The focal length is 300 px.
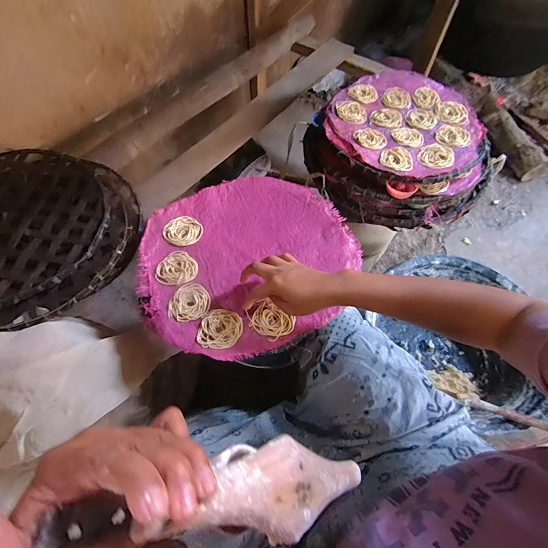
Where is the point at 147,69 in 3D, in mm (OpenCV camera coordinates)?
(-388, -628, 930)

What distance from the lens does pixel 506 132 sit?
1.222 m

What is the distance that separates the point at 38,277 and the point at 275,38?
968 millimetres

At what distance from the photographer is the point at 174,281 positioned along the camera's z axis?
52.7cm

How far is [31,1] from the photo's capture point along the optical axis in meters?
0.658

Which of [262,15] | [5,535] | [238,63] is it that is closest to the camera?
[5,535]

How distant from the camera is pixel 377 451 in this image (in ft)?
1.511

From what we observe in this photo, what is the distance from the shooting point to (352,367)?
20.03 inches

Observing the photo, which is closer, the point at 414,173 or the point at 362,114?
the point at 414,173

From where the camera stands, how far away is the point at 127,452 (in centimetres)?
15.3

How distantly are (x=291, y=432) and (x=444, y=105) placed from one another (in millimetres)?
818

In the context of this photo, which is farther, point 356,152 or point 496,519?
point 356,152

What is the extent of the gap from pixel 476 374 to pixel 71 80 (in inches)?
51.75

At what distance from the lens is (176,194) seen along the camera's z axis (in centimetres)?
71.8

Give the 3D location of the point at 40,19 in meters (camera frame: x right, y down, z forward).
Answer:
(-0.527, -0.575, 0.684)

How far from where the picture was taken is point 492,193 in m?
1.141

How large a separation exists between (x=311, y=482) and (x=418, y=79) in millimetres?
908

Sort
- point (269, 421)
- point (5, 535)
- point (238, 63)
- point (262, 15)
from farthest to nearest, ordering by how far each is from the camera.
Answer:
point (262, 15), point (238, 63), point (269, 421), point (5, 535)

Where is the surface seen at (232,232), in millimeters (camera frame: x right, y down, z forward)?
(-80, -81, 589)

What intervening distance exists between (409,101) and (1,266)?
934 millimetres

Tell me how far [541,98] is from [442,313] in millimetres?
1589

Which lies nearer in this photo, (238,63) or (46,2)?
(46,2)

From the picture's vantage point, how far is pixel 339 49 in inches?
38.12
